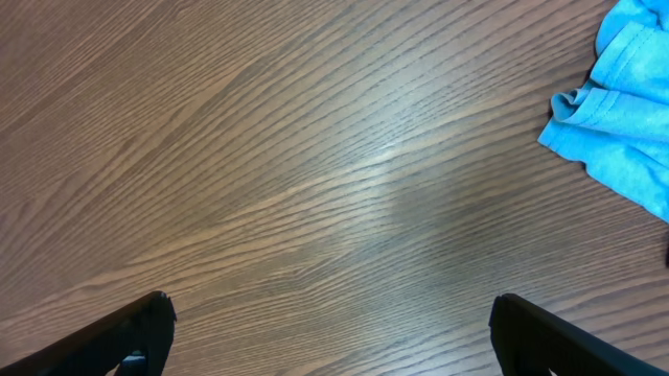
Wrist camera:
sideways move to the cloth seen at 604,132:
Right: 7.3 in
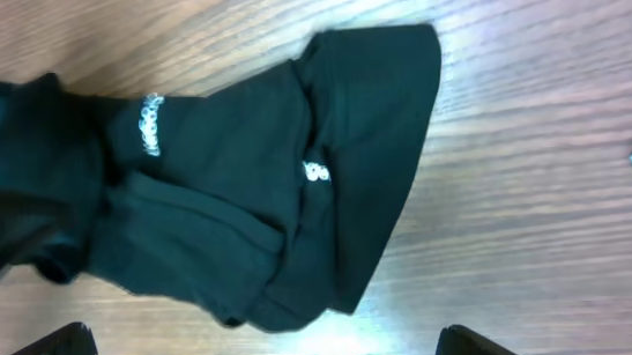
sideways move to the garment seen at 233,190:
Left: 0.8 in
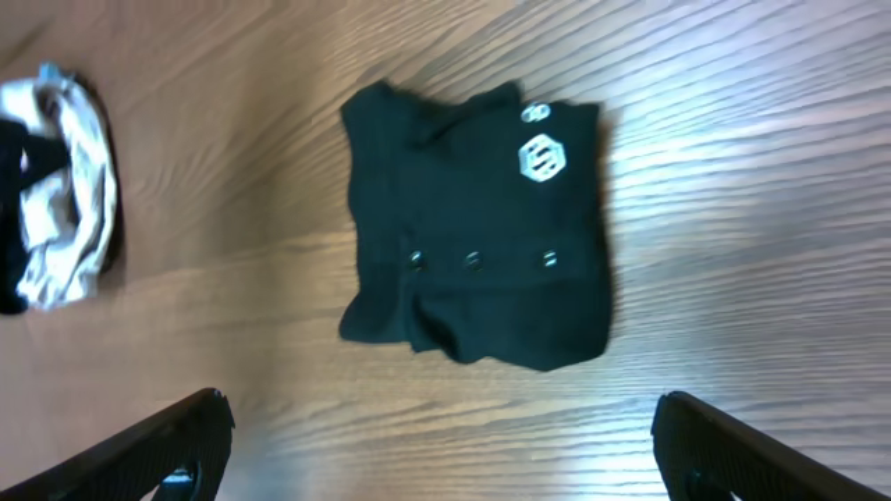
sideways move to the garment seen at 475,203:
Right: 0.7 in
